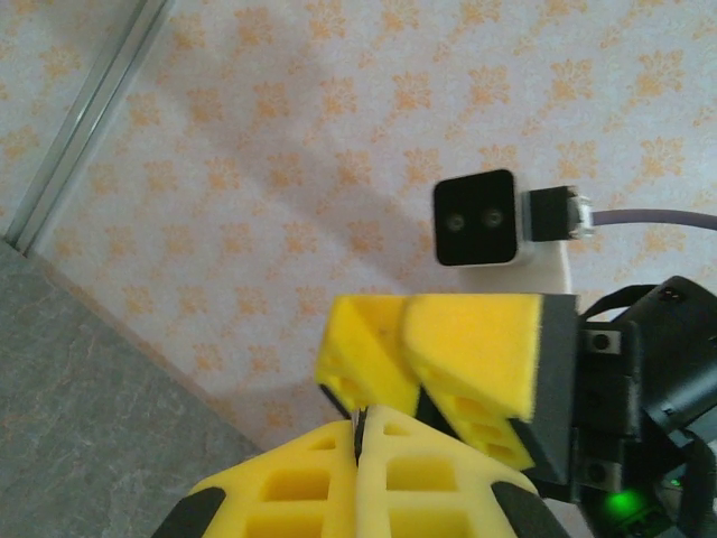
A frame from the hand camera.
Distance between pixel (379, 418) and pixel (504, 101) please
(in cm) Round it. 54 cm
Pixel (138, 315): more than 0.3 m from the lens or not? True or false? true
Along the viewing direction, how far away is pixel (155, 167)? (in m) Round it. 0.64 m
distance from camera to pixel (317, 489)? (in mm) 72 mm
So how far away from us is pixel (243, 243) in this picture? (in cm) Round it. 64 cm
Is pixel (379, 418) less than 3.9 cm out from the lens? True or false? false
